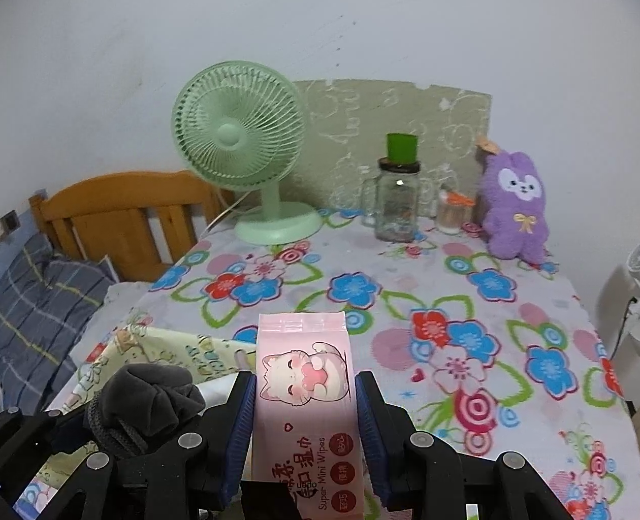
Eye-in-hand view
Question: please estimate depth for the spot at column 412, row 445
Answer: roughly 2.7 inches

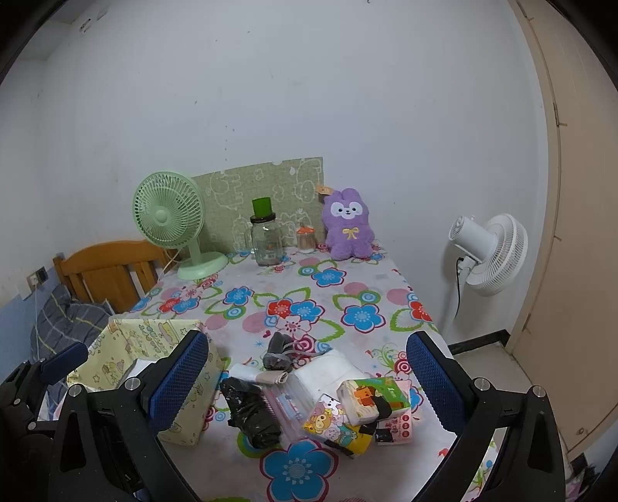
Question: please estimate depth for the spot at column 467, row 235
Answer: roughly 23.4 inches

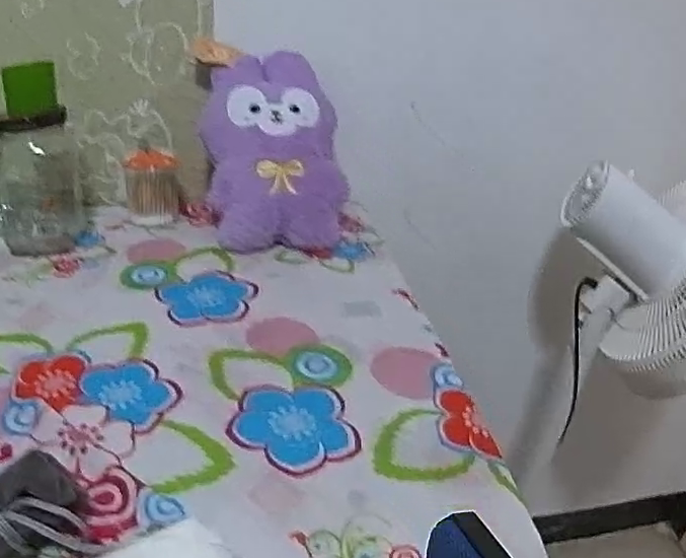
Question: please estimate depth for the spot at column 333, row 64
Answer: roughly 26.7 inches

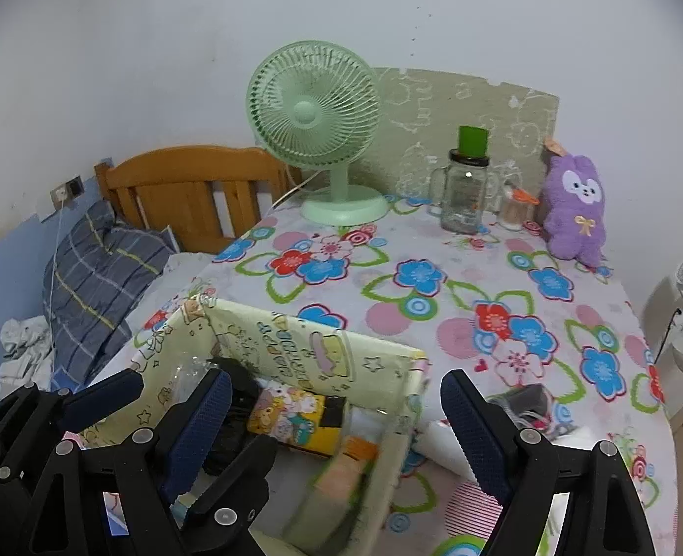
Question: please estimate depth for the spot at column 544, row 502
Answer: roughly 1.5 inches

